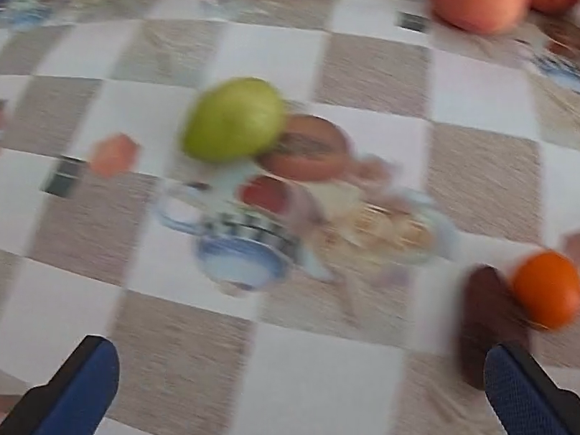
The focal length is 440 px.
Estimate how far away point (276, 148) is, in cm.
23.6
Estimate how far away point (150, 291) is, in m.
0.201
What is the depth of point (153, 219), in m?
0.218
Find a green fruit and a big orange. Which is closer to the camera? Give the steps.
Green fruit: pixel (240, 118), depth ≈ 20.5 cm
Big orange: pixel (547, 286), depth ≈ 16.4 cm
Comparison: 16.4 < 20.5
Closer: big orange
